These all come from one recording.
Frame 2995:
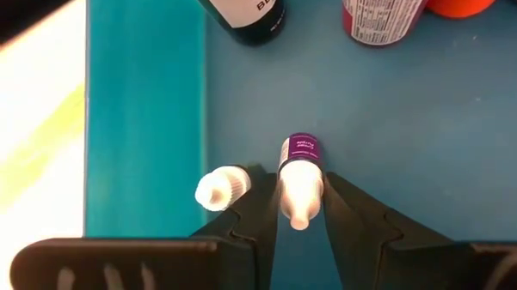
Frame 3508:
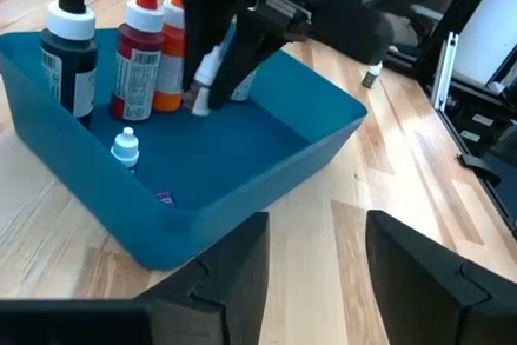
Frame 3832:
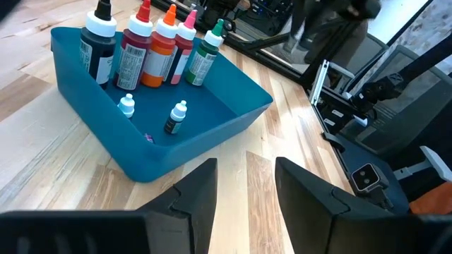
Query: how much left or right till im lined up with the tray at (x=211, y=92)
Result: Left by 4 cm
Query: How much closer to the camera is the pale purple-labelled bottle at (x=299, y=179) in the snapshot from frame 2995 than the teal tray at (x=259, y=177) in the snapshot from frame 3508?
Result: 15 cm
